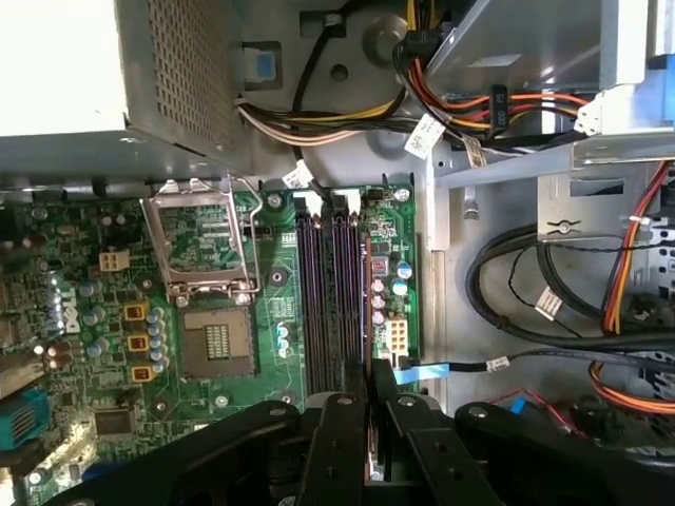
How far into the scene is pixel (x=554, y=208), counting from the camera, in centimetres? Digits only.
19.7
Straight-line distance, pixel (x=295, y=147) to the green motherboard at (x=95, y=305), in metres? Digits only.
0.148
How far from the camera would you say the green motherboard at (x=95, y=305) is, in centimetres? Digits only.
24.0
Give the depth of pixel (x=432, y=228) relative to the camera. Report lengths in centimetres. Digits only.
24.5
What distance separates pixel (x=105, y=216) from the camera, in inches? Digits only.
9.2
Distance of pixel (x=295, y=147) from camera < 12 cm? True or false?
False
